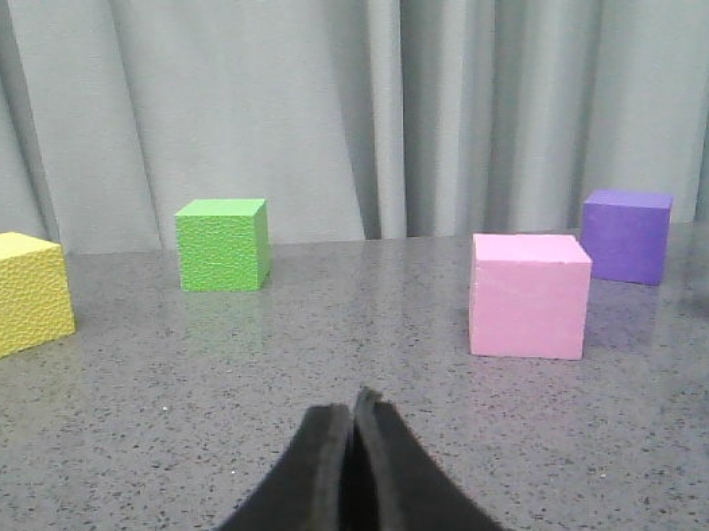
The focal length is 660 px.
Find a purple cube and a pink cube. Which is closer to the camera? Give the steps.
Purple cube: at (626, 223), depth ≈ 50.2 cm
Pink cube: at (530, 276), depth ≈ 37.1 cm
Depths: 37.1 < 50.2
Closer to the camera: pink cube
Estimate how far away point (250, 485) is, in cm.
27.4
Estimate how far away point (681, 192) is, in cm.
69.5
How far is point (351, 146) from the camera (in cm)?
64.2
